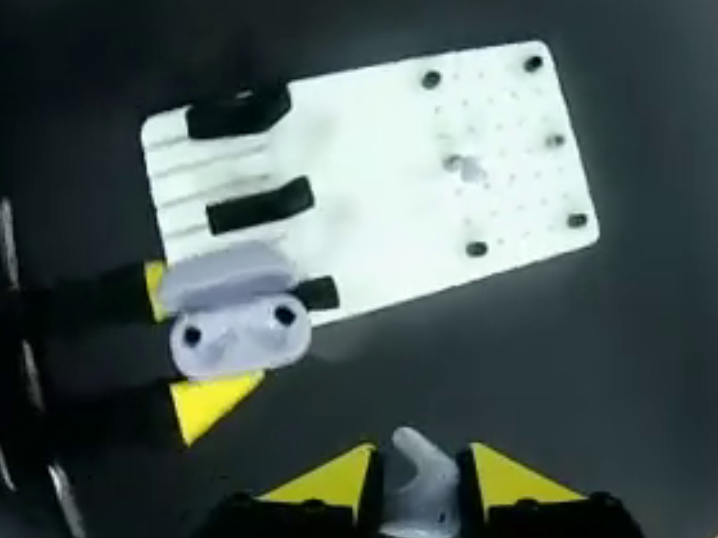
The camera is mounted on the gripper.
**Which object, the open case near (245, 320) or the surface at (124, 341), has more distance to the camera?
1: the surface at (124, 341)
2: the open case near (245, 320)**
1

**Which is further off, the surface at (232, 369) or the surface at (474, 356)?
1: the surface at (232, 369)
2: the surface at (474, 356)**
2

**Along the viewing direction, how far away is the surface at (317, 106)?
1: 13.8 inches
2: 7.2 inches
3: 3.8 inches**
1

